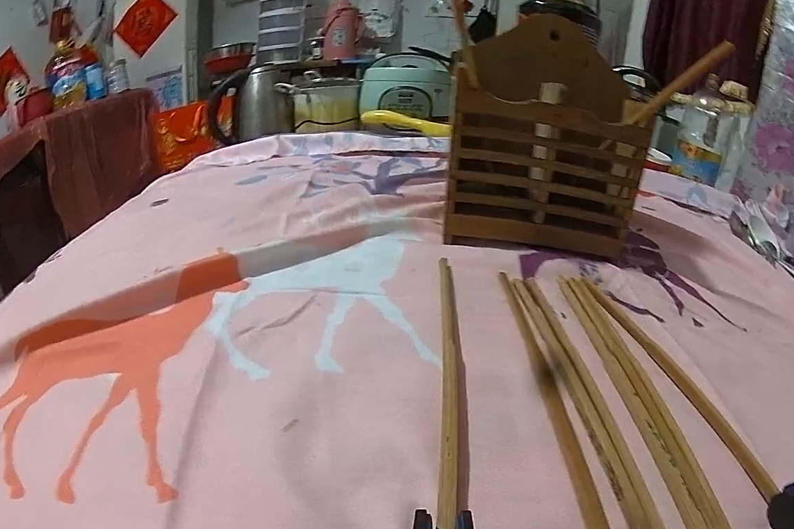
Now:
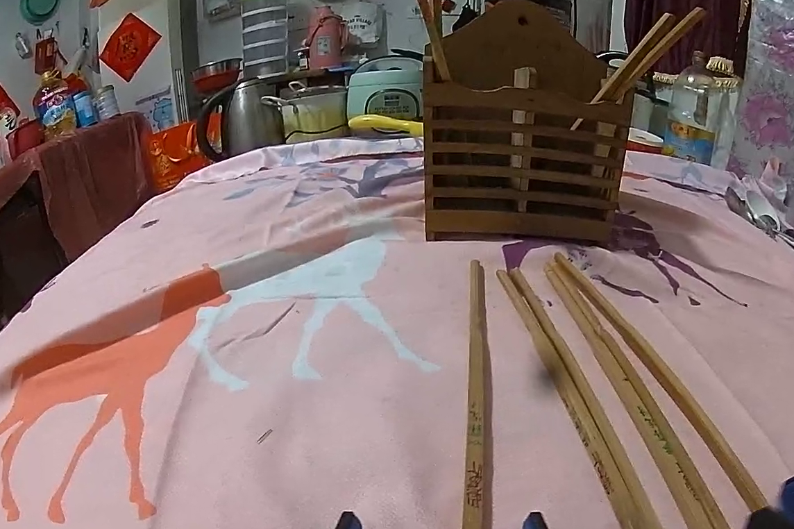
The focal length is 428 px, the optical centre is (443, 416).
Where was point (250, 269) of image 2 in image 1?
[269, 258]
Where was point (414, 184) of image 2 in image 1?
[430, 185]
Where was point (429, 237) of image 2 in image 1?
[447, 240]
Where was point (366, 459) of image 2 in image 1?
[392, 455]
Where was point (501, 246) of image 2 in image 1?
[517, 256]
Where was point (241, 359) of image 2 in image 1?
[262, 348]
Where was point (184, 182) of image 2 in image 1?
[194, 164]
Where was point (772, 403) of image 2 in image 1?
[767, 425]
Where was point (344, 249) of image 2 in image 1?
[362, 245]
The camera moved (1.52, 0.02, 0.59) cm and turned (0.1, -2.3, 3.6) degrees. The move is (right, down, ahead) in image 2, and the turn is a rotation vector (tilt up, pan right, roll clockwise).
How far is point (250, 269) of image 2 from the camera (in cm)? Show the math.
In image 1: (269, 258)
Lens distortion: too large to triangulate
Depth ≈ 24.4 cm
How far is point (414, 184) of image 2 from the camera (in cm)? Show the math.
In image 1: (430, 185)
Lens distortion: too large to triangulate
Depth ≈ 38.9 cm
